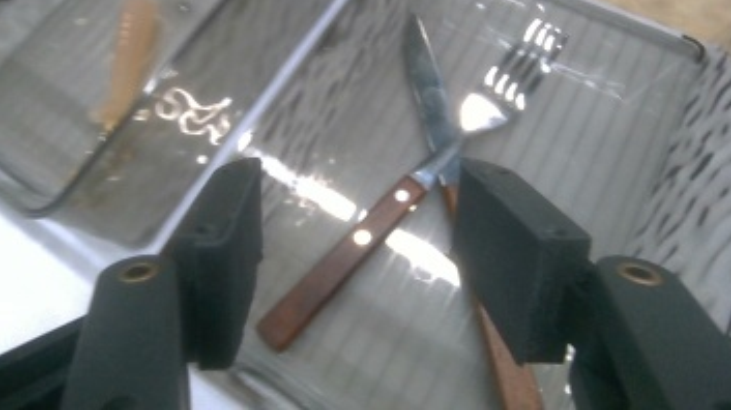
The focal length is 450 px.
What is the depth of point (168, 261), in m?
0.069
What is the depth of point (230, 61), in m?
0.203
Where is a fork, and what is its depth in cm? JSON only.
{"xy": [493, 104], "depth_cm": 23.7}
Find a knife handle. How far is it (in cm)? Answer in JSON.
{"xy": [293, 311], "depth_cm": 19.7}
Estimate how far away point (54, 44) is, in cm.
27.0
